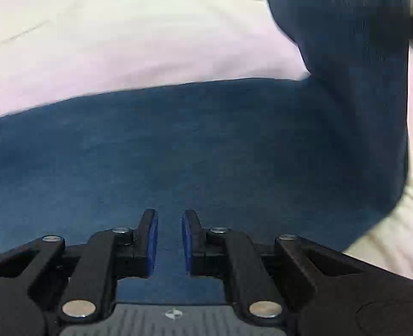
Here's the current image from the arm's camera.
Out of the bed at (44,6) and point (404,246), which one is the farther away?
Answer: the bed at (44,6)
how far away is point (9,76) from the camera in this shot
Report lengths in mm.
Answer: about 283 millimetres
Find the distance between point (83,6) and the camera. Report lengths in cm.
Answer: about 36.7 centimetres
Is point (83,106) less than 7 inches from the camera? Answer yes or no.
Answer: no
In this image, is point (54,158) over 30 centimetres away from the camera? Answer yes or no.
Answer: no
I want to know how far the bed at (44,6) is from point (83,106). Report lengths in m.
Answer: about 0.222 metres
